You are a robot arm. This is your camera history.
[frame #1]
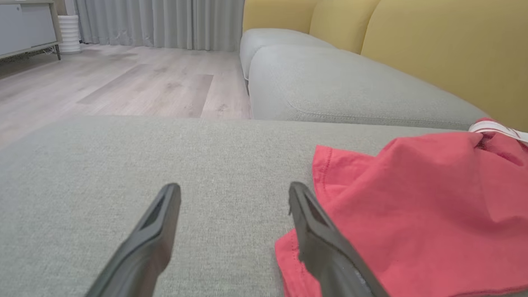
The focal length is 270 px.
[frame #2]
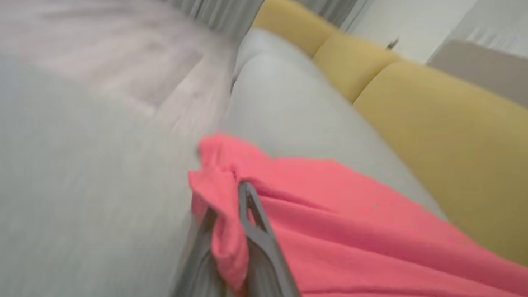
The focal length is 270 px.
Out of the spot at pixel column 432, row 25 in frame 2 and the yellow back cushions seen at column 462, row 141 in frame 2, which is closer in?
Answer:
yellow back cushions seen at column 462, row 141 in frame 2
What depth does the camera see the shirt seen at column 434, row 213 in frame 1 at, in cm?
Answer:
23.4
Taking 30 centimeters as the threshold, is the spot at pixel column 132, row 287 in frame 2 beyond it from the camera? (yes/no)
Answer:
no
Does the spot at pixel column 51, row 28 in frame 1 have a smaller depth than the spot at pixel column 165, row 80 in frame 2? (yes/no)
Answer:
no
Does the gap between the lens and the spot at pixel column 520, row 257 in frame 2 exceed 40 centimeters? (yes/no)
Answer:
yes
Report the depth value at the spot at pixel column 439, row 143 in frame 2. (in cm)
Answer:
93.8
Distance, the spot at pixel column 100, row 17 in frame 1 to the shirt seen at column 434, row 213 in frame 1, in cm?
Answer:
399.4
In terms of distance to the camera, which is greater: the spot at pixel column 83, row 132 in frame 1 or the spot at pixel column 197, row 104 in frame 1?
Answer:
spot at pixel column 197, row 104 in frame 1
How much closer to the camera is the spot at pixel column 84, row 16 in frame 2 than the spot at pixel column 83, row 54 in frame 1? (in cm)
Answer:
122.4
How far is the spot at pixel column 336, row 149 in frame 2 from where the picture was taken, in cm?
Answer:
61.7
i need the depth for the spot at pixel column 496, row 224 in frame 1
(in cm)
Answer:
23.2
